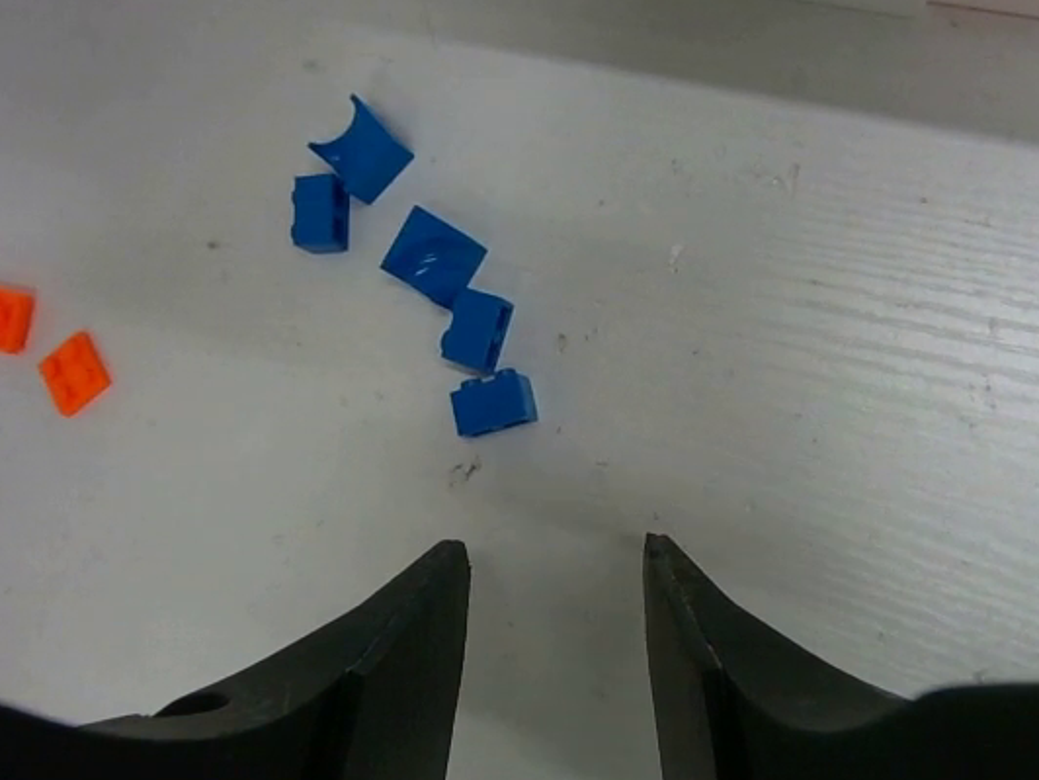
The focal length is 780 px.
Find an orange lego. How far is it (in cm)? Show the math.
Position in the image: (77, 376)
Edges: (56, 351), (94, 398)
Size in the image = √((94 - 56)² + (398 - 351)²) = 60 px
Physical size ≈ 1.6 cm
Depth = focal length × physical size / size in the image = 780 × 1.6 / 60 = 20.8 cm
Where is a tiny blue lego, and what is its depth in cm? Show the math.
Position in the image: (368, 157)
Edges: (339, 172), (384, 127)
Size in the image = √((384 - 339)² + (172 - 127)²) = 64 px
Physical size ≈ 1.4 cm
Depth = focal length × physical size / size in the image = 780 × 1.4 / 64 = 17.1 cm
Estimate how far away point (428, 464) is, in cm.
17.2
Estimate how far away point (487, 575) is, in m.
0.168
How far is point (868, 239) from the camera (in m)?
0.148
